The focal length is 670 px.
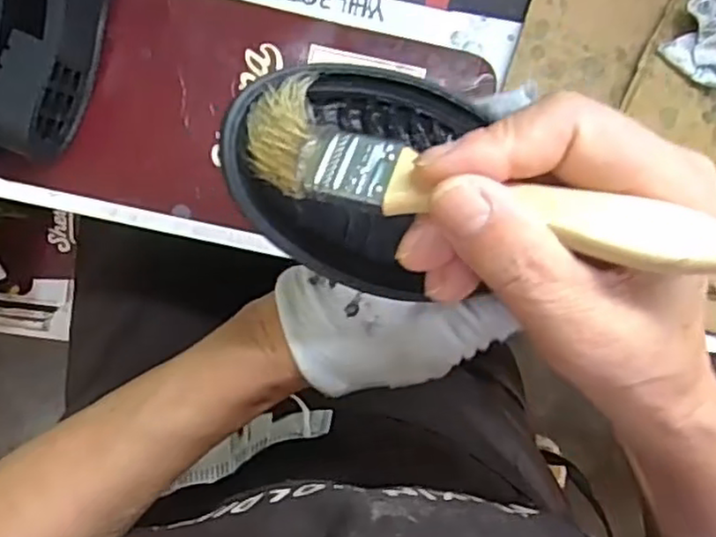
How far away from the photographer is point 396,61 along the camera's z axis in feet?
1.371

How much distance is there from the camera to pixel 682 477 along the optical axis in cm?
23.6

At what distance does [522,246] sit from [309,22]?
0.300 m

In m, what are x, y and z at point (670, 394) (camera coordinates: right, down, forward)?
(0.095, 0.038, 0.200)

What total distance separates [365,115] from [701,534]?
0.205 m

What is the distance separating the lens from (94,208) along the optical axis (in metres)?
0.404

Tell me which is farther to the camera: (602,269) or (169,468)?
(169,468)

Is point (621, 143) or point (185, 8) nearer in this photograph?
point (621, 143)

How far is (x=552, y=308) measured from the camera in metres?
0.170

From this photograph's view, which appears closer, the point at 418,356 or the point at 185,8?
the point at 418,356

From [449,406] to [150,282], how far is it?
0.254 metres

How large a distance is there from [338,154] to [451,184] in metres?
0.043

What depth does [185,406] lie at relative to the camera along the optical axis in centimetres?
27.9

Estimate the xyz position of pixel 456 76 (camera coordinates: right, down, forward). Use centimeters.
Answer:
(6.1, -12.0, 41.7)

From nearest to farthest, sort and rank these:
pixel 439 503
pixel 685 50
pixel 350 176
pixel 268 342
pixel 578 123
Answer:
1. pixel 578 123
2. pixel 350 176
3. pixel 439 503
4. pixel 268 342
5. pixel 685 50

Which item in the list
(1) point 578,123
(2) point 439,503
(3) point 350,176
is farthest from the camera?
(2) point 439,503

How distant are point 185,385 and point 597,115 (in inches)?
7.56

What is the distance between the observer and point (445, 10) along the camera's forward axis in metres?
0.418

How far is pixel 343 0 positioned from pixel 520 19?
0.111 m

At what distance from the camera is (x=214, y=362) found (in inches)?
10.99

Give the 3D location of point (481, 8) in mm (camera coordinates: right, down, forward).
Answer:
(77, -162, 416)

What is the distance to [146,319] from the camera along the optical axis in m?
0.531

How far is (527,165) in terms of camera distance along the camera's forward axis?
0.172m
